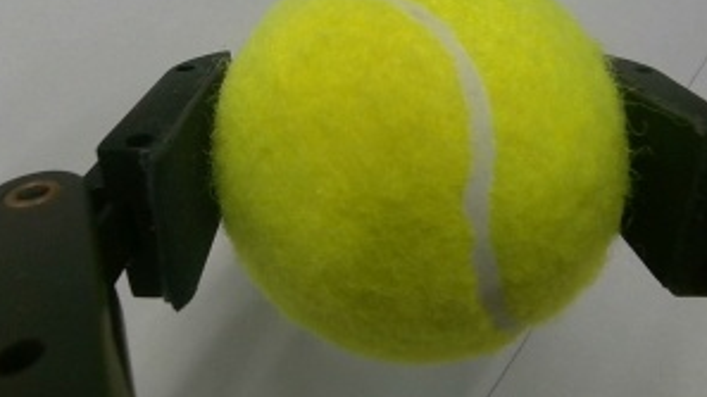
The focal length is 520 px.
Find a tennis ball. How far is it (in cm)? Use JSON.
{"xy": [420, 160], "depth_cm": 7.1}
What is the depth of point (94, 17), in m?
0.156
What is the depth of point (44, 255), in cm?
6.2
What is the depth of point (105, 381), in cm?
4.8
